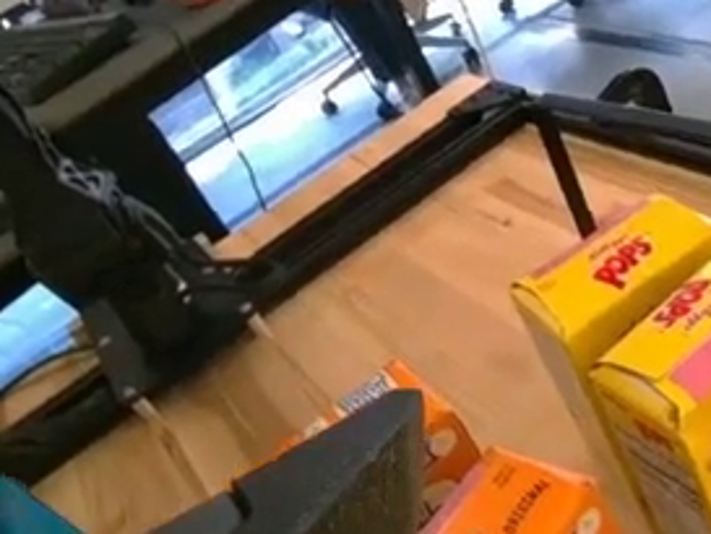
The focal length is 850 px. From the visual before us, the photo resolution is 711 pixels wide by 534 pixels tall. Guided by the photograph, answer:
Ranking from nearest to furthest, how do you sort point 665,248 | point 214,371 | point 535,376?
point 665,248 → point 535,376 → point 214,371

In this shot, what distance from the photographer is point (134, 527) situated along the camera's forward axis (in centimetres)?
61.1

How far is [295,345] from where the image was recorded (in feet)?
2.282

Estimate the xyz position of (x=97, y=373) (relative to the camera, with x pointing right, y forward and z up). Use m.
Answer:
(-0.210, 0.766, -0.090)

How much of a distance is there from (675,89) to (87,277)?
7.684 feet

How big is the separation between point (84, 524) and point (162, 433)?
0.268 ft

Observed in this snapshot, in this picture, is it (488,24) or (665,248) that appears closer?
(665,248)

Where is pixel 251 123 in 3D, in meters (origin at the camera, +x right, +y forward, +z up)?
(-0.413, 3.703, 0.602)

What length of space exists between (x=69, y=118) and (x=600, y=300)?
0.879 metres

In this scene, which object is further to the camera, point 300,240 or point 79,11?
point 79,11

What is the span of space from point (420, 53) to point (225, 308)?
264.9 centimetres

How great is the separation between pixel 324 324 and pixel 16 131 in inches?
10.04

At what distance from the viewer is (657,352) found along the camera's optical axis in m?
0.246

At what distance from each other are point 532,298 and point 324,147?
3.096 m

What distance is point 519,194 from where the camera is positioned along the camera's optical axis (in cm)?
71.1

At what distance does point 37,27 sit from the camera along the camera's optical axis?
4.322 ft

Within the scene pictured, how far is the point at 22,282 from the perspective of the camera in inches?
39.52

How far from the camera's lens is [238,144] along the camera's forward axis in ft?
11.856

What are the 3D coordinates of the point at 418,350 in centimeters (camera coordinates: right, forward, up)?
(4.7, 60.9, -6.0)

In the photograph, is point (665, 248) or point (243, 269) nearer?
point (665, 248)

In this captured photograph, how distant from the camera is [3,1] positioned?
3338mm

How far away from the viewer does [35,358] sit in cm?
87.9

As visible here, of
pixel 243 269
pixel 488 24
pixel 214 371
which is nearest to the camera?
pixel 214 371
